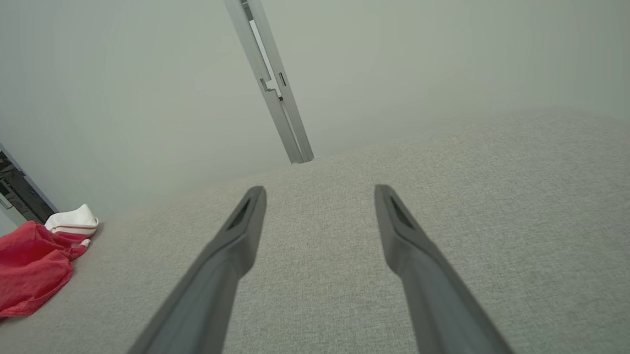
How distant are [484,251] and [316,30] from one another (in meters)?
0.607

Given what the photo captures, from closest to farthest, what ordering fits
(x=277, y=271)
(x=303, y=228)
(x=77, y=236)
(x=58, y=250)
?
(x=277, y=271) < (x=303, y=228) < (x=58, y=250) < (x=77, y=236)

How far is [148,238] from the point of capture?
0.426m

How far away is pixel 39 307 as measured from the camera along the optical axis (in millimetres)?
363

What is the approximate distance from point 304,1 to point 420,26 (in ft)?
0.908

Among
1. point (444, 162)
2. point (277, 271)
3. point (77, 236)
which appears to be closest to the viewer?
point (277, 271)

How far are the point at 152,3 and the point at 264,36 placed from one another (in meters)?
0.288

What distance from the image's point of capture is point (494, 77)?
67.2 centimetres

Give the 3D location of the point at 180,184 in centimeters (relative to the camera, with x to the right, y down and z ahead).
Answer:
(-45.3, 2.4, 91.1)

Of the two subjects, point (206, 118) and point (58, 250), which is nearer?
point (58, 250)

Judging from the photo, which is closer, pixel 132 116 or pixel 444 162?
pixel 444 162

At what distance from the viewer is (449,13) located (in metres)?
0.610

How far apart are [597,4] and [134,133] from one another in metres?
1.252

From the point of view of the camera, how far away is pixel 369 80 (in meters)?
0.697

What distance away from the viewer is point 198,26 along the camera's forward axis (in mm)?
662

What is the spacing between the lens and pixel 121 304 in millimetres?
313

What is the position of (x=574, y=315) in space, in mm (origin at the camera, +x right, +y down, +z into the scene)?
(171, 92, 176)

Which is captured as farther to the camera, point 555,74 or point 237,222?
point 555,74

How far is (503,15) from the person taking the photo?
603 mm

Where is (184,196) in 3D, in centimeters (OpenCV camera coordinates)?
(-26.2, 4.0, 54.2)

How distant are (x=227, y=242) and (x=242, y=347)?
0.637 feet

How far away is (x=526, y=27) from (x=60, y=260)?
1025 mm

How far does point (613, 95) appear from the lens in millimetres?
666
